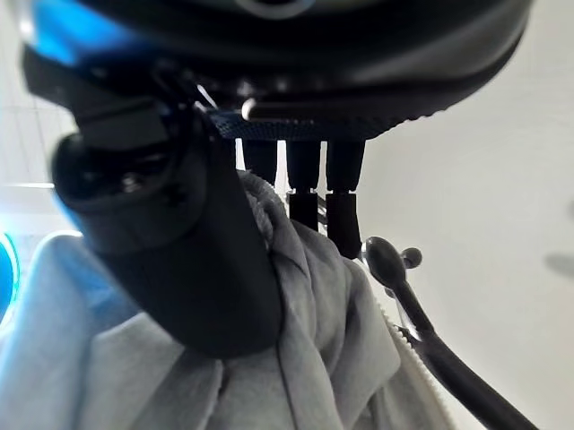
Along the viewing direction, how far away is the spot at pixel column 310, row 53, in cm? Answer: That's 4.8 cm.
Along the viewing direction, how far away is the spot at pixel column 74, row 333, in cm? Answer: That's 6.9 cm.
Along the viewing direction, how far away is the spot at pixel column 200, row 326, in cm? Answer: That's 7.1 cm.
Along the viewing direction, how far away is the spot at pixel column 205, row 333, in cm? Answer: That's 7.2 cm.
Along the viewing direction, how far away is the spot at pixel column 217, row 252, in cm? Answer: That's 6.3 cm.
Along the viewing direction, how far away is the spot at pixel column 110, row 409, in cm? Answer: That's 6.5 cm.
